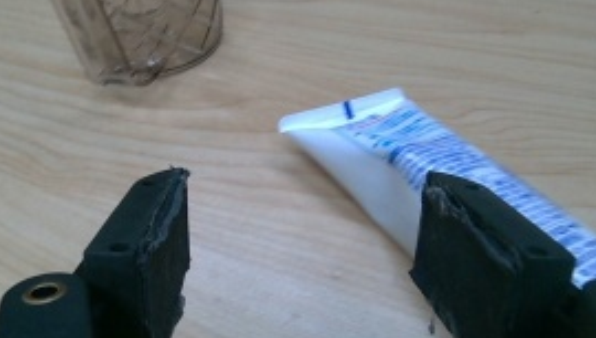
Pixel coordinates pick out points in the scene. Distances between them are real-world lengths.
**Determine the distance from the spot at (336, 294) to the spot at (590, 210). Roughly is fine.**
~4 in.

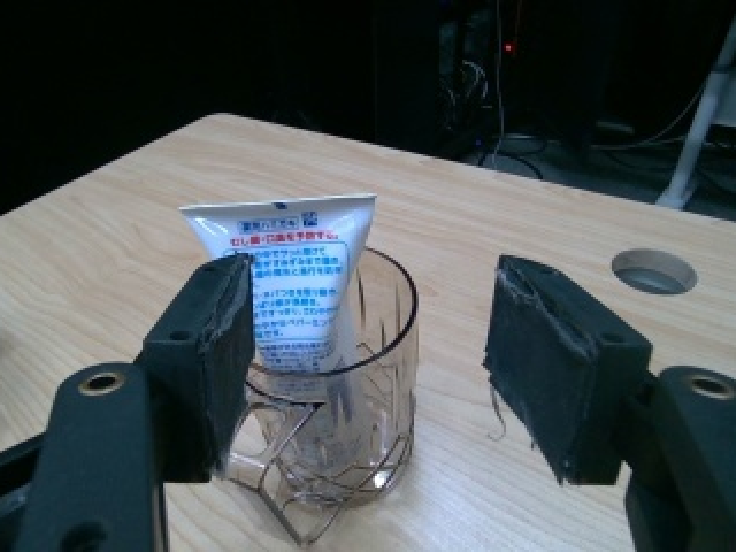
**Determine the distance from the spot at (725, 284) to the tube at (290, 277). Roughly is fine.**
~12 in.

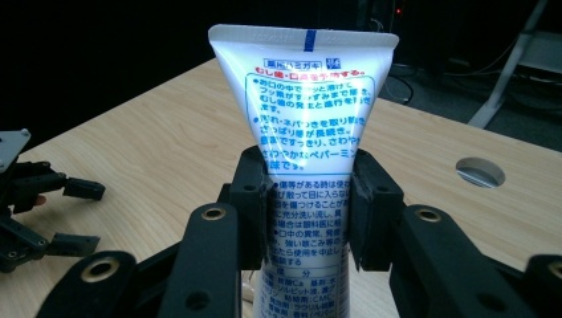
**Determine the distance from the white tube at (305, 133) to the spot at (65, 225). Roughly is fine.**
~14 in.

